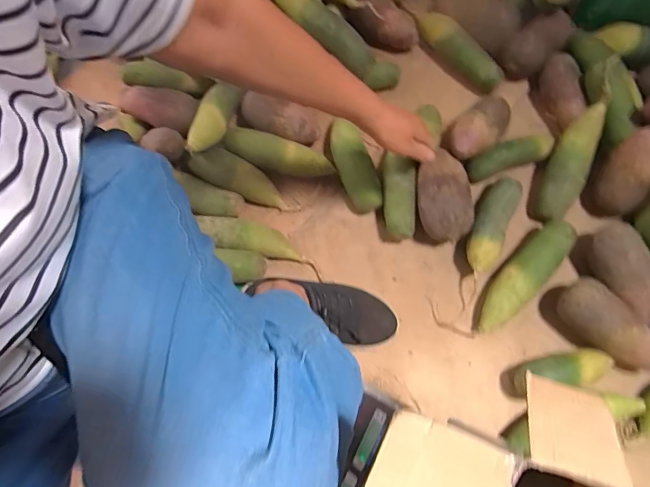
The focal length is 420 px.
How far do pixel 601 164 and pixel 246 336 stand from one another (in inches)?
26.86

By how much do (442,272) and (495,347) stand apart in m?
0.141

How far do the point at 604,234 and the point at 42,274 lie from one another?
0.700 m

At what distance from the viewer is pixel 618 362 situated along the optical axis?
604mm

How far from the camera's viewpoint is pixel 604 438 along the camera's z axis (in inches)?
11.25

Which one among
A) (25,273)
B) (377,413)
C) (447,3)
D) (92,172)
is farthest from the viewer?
(447,3)

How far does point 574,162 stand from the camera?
0.658m

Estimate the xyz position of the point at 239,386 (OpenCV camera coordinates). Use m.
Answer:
(-0.046, 0.077, 0.227)

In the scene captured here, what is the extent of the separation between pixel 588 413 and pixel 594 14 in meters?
0.786

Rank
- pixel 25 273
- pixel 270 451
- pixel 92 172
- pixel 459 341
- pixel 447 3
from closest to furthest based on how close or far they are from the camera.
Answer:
pixel 270 451 → pixel 25 273 → pixel 92 172 → pixel 459 341 → pixel 447 3

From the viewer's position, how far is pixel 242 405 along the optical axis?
220mm

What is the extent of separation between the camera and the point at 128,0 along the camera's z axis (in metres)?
0.262

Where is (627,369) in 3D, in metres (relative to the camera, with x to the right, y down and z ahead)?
(0.448, 0.186, 0.603)

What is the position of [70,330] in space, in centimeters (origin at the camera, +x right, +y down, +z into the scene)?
(-15.8, 5.4, 26.8)

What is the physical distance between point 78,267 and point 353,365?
0.288 metres

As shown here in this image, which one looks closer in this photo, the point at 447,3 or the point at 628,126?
the point at 628,126

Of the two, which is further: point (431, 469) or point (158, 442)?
point (431, 469)

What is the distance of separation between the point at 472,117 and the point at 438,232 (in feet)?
0.659

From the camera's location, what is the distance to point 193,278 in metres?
0.287

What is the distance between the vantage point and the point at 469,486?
10.25 inches

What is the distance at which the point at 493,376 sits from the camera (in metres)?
0.621

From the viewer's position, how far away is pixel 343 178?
27.82 inches

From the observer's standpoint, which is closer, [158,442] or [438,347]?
[158,442]
